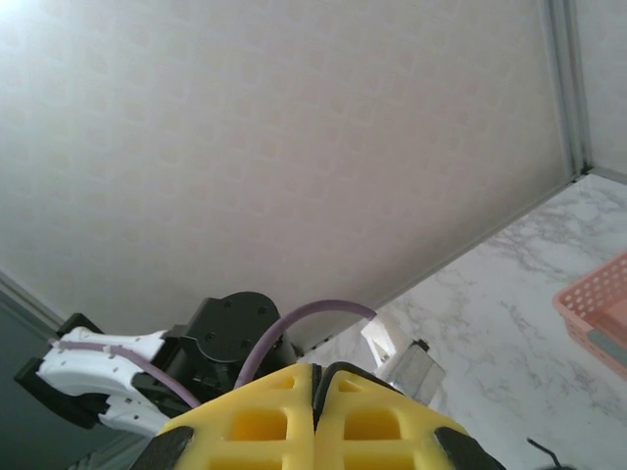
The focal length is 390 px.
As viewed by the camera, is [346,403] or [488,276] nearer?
[346,403]

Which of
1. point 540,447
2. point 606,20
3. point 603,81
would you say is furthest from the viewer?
point 603,81

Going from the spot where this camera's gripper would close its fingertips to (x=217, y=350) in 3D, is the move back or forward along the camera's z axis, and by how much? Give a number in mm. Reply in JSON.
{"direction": "forward", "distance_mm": 150}

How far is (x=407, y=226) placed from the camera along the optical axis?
0.778m

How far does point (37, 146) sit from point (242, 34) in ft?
1.085

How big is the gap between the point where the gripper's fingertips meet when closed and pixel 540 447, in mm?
515

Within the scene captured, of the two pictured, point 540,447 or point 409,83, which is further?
point 409,83

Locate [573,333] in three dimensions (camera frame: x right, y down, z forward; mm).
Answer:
(357, 131, 526)

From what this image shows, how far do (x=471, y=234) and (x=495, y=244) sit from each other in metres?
0.092

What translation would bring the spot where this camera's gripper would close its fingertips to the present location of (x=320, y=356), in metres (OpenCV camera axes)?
(0.014, 0.195, 0.655)

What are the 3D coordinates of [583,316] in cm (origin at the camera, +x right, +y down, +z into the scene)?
(38.1, 11.1, 54.1)

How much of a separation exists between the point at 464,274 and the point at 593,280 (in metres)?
0.232

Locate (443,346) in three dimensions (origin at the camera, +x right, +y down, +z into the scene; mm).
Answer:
(214, 179, 637)

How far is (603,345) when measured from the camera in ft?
1.458

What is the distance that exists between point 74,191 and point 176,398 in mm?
421

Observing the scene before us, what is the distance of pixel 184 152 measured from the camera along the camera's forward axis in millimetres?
596

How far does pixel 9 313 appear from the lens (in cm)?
65.2

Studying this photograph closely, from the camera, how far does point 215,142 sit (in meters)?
0.601

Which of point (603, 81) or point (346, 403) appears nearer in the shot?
point (346, 403)

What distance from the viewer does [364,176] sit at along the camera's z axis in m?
0.701

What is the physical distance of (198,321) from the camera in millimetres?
260

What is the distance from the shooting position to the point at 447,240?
0.826 m

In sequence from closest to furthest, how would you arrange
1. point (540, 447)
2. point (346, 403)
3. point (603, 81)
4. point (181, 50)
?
point (346, 403)
point (540, 447)
point (181, 50)
point (603, 81)

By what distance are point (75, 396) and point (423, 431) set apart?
0.498 m

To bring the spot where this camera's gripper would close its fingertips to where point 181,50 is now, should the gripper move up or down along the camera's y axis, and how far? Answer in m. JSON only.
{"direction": "up", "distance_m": 0.296}

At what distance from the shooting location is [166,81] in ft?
1.787

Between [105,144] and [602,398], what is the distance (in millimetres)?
750
